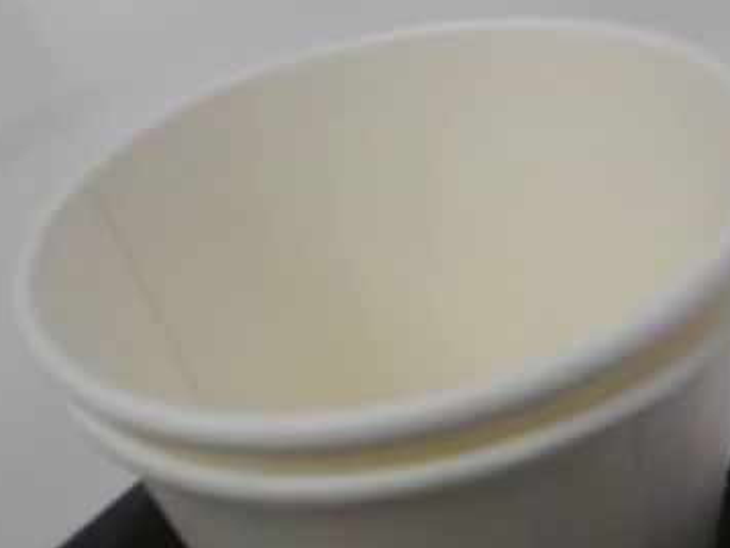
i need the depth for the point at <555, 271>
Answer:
It's about 12.6 centimeters away.
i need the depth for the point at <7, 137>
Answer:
It's about 38.6 centimeters away.
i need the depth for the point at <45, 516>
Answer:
It's about 20.2 centimeters away.
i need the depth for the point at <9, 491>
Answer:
It's about 21.2 centimeters away.
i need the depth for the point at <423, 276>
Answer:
It's about 13.5 centimeters away.
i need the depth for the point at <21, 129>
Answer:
It's about 39.1 centimeters away.
